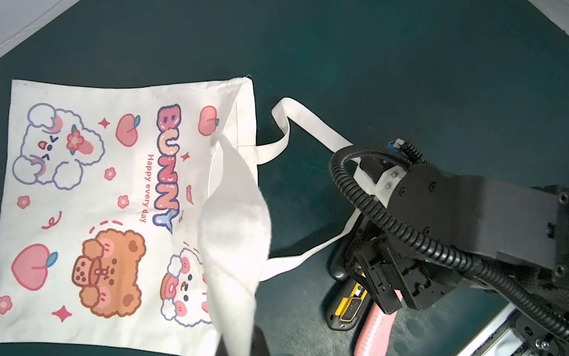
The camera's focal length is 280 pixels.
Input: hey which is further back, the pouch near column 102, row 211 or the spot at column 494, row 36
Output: Of the two, the pouch near column 102, row 211 and the spot at column 494, row 36, the farther is the spot at column 494, row 36.
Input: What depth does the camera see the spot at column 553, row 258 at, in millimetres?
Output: The depth of the spot at column 553, row 258 is 169 millimetres.
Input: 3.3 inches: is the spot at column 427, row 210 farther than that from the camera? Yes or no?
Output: Yes
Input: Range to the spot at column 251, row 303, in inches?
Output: The camera is separated from the spot at column 251, row 303 by 3.6 inches.
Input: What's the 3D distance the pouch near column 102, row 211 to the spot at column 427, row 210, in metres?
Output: Measured in 3D, the distance from the pouch near column 102, row 211 to the spot at column 427, row 210 is 0.385 metres.
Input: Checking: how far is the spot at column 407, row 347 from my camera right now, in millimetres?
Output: Looking through the camera, the spot at column 407, row 347 is about 378 millimetres away.
